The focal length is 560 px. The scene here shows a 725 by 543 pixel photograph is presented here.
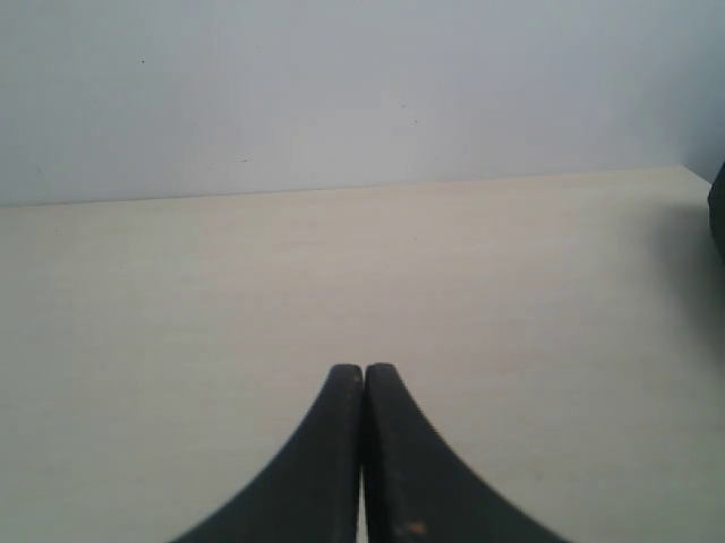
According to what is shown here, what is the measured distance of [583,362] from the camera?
0.40m

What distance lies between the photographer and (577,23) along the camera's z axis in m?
0.58

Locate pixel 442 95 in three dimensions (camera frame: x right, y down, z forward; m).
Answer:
(0.090, -0.170, 0.618)

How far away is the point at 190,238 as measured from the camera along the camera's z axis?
23.18 inches

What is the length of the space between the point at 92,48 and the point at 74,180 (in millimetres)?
163

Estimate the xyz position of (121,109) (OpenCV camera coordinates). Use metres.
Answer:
(-0.262, -0.154, 0.616)

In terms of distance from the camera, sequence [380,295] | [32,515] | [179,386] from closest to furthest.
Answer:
[32,515], [179,386], [380,295]

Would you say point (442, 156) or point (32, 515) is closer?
point (32, 515)

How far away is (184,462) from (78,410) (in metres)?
0.10

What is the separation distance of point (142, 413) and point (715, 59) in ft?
2.15

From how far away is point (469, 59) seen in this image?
59.7 centimetres

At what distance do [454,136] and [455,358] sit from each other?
0.32 meters

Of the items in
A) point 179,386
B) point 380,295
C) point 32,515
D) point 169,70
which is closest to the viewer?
point 32,515

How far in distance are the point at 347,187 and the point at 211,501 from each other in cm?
42.7

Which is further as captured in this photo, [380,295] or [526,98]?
[526,98]

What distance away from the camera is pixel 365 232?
58.3 cm

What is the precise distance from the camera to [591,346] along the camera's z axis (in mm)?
411

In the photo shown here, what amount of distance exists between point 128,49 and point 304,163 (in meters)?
0.22

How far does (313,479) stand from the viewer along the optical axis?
0.243ft

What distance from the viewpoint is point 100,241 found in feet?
1.94

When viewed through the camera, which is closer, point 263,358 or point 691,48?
point 263,358

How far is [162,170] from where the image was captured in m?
0.66

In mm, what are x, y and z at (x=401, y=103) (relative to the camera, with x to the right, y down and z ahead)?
(45, -162, 622)
